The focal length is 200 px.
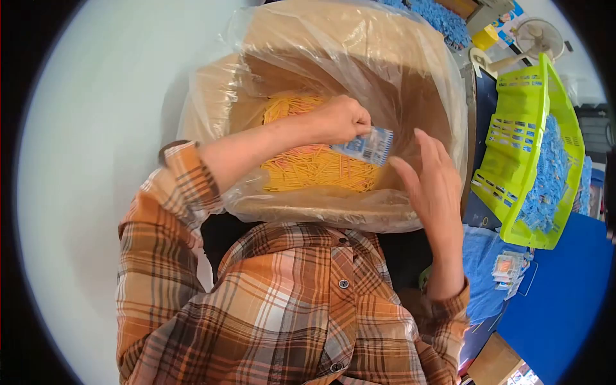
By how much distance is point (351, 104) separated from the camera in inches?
9.89

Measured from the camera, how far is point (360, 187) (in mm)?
517

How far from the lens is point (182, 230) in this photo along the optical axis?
0.17 metres

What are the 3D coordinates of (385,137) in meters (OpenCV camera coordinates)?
(0.106, -0.094, 0.301)

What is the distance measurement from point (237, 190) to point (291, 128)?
130 mm

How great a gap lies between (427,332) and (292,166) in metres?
0.47

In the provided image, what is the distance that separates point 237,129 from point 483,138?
1.656ft

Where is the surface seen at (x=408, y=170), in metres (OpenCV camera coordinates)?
(0.115, -0.032, 0.240)

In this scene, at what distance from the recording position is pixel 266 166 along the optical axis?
497mm

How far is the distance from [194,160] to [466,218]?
49.7 centimetres

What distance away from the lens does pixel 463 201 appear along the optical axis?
327mm

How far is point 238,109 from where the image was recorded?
0.898 feet

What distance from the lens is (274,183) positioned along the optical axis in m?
0.49

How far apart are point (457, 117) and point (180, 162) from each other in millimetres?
376

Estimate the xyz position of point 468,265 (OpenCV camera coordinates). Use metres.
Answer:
(0.371, 0.176, 0.368)

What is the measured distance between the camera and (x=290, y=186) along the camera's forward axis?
49.4cm

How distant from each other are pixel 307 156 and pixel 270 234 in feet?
0.81

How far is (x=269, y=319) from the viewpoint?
16.1cm
